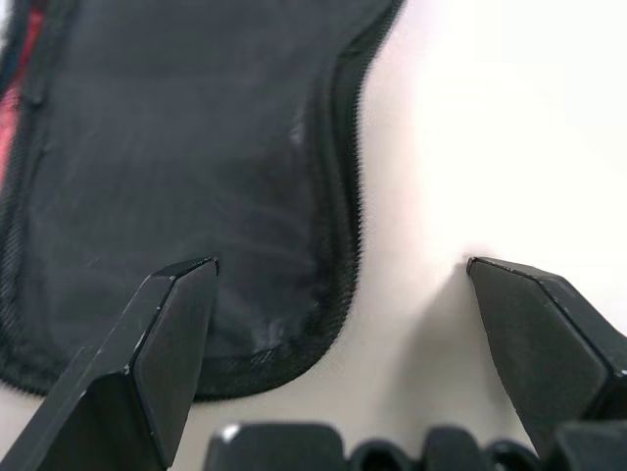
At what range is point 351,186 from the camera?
11.8 centimetres

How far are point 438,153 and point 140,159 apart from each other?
10.6 cm

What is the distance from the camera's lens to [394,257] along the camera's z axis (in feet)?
0.36

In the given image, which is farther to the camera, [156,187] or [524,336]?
[156,187]

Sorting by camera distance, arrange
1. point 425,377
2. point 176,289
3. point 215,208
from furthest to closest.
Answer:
point 215,208 > point 425,377 > point 176,289

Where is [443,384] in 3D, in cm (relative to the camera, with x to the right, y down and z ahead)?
(3.2, 3.6, 9.5)

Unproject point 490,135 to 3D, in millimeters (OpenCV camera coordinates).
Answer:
(55, -32, 120)

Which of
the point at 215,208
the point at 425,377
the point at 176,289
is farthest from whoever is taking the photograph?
the point at 215,208

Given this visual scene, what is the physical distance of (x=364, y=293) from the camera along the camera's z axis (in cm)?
10.7

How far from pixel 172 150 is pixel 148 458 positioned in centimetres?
10.5

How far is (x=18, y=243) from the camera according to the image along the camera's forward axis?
0.448 feet

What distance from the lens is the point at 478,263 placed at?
0.10 metres

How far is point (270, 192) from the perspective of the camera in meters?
0.12

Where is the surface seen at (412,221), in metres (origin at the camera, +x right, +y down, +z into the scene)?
(0.029, -0.005, 0.113)

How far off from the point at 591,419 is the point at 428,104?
9.9cm

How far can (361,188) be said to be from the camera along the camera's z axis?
118 millimetres

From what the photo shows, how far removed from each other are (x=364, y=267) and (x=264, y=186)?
0.04 metres

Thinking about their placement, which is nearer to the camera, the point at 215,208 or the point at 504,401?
the point at 504,401

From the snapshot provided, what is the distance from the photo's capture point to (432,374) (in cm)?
9.6

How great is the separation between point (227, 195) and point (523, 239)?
90 millimetres

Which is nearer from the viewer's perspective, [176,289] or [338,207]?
[176,289]

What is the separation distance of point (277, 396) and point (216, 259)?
0.133 ft

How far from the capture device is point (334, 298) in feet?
0.35
